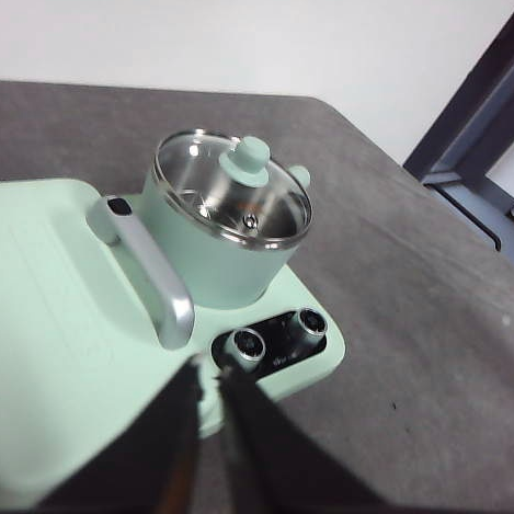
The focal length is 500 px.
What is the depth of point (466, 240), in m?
0.90
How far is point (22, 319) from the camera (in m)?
0.33
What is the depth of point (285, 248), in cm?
42.7
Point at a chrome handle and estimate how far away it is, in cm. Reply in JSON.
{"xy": [162, 292], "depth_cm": 35.4}
